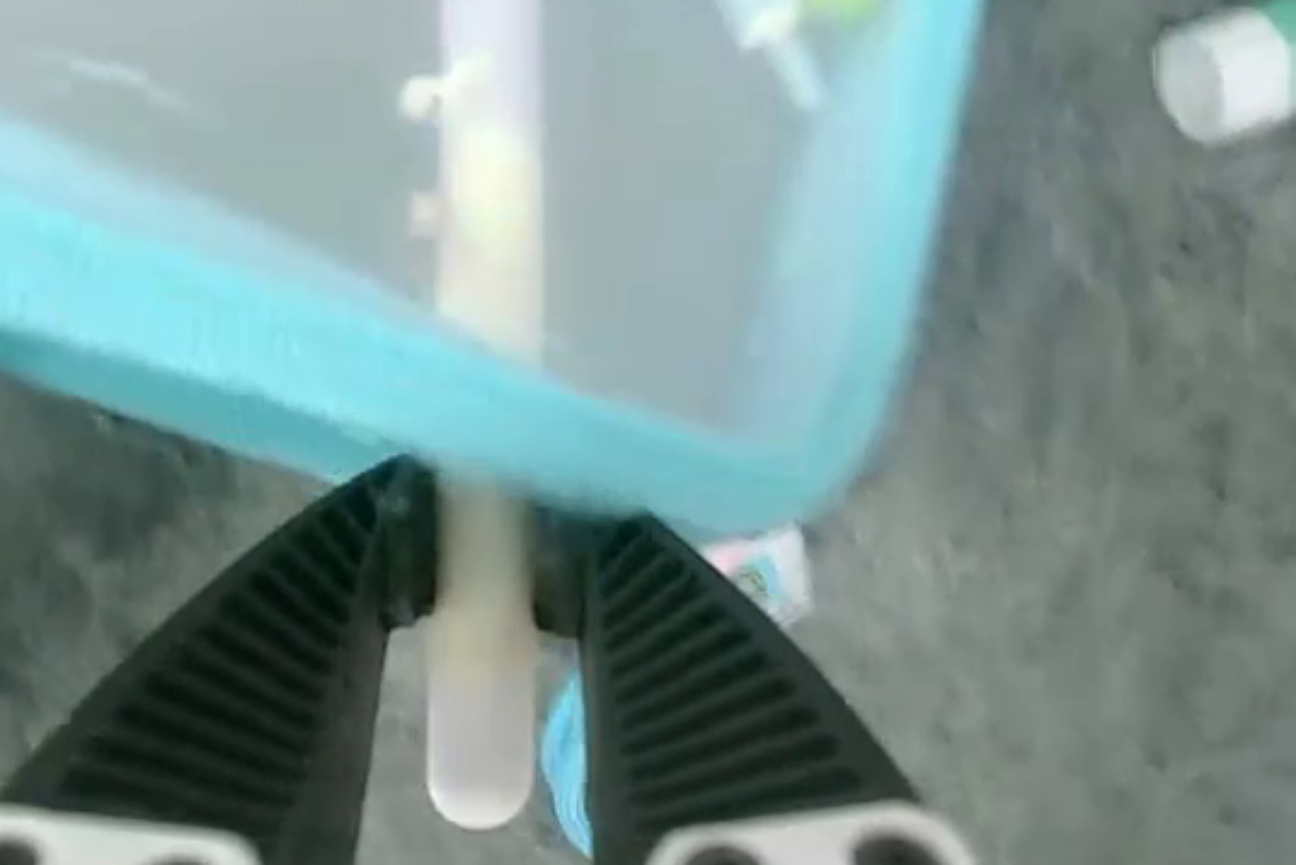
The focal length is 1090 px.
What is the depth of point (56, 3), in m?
0.19
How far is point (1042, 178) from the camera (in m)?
0.20
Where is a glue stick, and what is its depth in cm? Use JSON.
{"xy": [1234, 71], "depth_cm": 18.4}
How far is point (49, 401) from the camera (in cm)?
21.0
